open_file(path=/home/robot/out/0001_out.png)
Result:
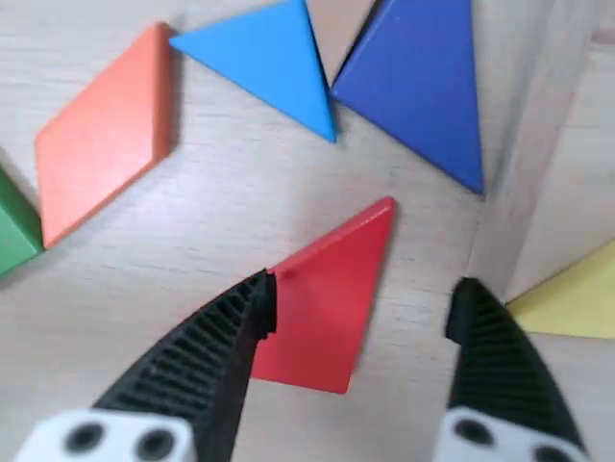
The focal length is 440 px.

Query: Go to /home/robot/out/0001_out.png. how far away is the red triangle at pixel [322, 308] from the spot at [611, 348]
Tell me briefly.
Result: I get 9.2 cm.
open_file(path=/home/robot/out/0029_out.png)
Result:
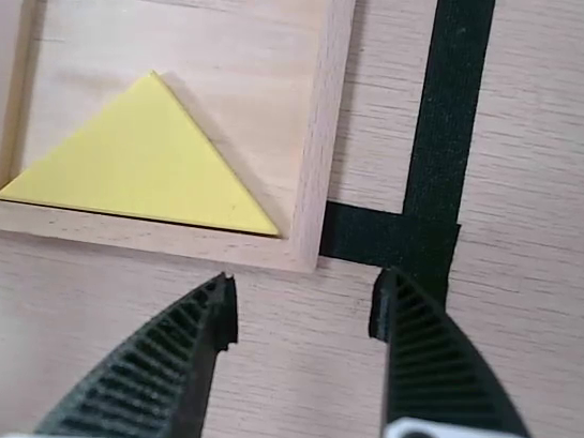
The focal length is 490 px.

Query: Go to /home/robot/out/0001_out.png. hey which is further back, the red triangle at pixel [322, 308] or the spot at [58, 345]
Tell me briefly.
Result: The spot at [58, 345] is farther.
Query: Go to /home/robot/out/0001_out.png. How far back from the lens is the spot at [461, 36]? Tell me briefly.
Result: Its depth is about 10.2 cm.
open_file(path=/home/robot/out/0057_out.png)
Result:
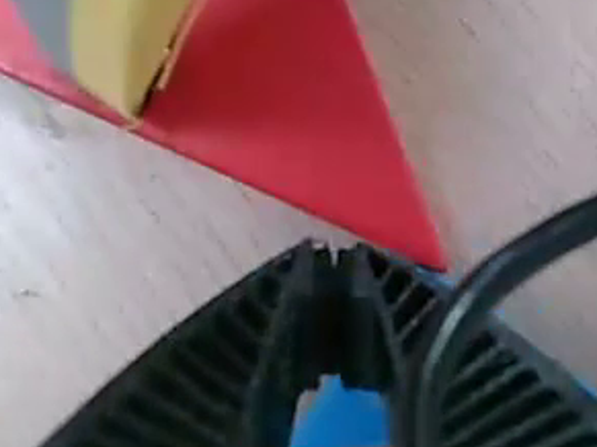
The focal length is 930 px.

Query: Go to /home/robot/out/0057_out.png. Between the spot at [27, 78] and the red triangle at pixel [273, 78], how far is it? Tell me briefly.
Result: 3.8 cm
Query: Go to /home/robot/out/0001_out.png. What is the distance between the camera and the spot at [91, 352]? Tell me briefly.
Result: The spot at [91, 352] sits about 16.2 cm away.
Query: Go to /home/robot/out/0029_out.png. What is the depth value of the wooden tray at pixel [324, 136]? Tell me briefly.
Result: Approximately 16.1 cm.
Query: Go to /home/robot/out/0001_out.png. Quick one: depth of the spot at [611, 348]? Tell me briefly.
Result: The spot at [611, 348] sits about 13.8 cm away.
